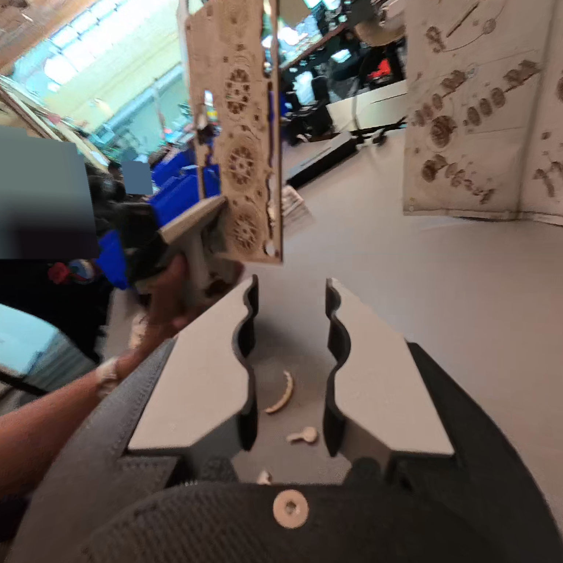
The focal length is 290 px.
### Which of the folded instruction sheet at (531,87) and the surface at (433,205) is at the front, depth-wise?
the folded instruction sheet at (531,87)

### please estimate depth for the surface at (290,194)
48.2 cm

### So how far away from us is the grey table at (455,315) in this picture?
18.8 cm

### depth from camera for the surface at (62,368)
308.8 cm

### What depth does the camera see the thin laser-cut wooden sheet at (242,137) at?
20.4 cm

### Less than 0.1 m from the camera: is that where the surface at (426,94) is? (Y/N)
N

